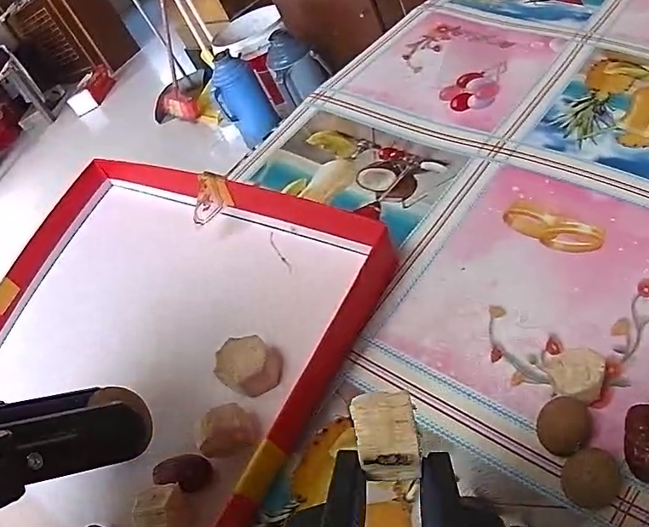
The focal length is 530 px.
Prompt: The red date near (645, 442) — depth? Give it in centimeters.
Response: 15.1

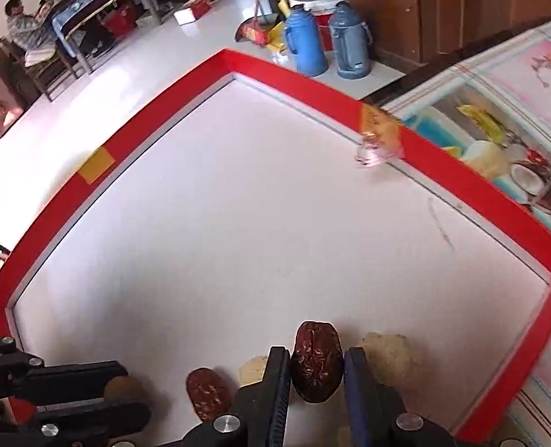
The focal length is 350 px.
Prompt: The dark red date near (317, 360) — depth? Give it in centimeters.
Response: 10.9

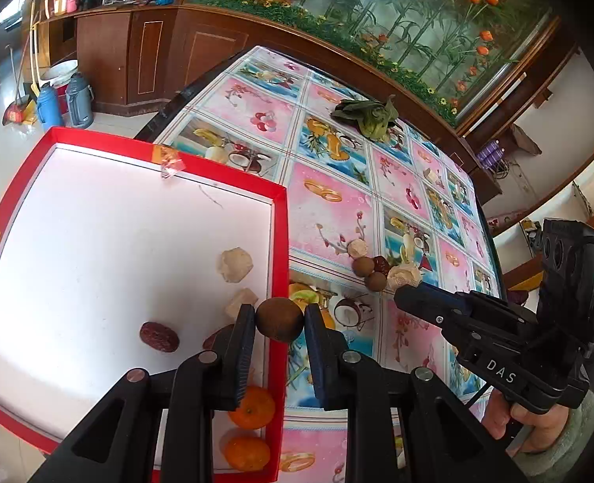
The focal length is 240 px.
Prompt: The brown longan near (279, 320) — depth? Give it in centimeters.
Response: 11.1

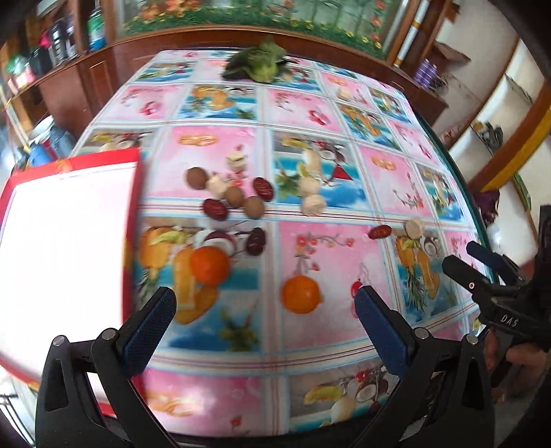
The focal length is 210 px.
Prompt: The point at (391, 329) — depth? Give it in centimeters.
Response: 6.6

